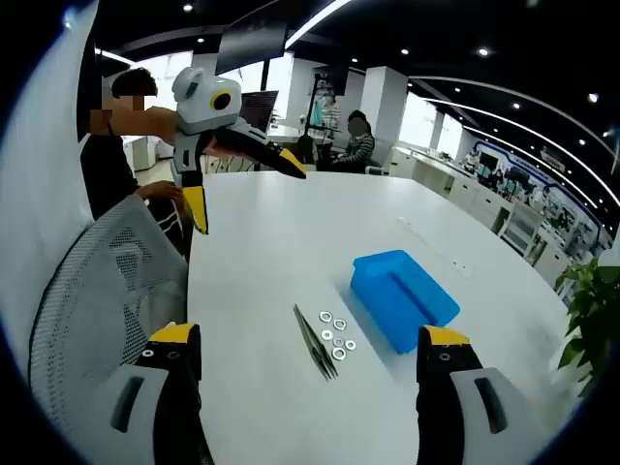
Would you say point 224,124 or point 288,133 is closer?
point 224,124

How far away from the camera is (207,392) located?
6.17 inches

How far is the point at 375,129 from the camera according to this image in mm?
3697

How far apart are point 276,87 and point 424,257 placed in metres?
4.521

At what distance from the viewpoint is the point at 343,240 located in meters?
0.459

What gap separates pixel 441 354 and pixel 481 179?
5.768m

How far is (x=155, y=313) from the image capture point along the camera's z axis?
0.716 feet

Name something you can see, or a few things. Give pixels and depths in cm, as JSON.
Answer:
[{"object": "tweezers", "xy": [312, 341], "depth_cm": 24.5}]

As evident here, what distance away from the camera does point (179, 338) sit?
0.258 feet

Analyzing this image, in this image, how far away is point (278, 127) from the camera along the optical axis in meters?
3.063

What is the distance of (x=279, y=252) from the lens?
391 millimetres

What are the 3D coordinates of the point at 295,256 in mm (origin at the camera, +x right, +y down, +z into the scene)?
(-28, 38, 390)

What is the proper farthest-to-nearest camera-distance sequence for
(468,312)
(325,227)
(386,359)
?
(325,227) → (468,312) → (386,359)

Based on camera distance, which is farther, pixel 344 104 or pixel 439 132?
pixel 439 132

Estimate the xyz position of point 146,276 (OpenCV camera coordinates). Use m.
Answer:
(-0.242, 0.059, 0.226)

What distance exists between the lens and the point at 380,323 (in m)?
0.272

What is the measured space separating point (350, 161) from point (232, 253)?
205.7 centimetres

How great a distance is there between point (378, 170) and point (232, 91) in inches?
83.23
